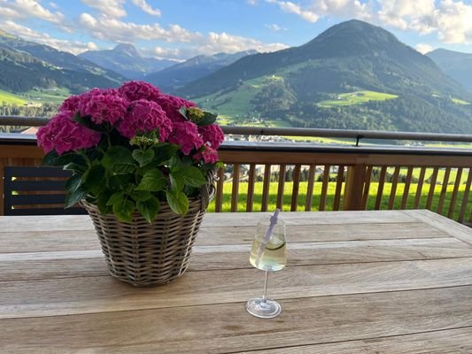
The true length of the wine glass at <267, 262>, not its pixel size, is 24.0 centimetres.
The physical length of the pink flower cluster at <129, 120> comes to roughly 40.4 centimetres.
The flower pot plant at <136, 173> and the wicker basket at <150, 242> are 18.3 centimetres apart.
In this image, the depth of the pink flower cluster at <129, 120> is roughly 110.9 centimetres.
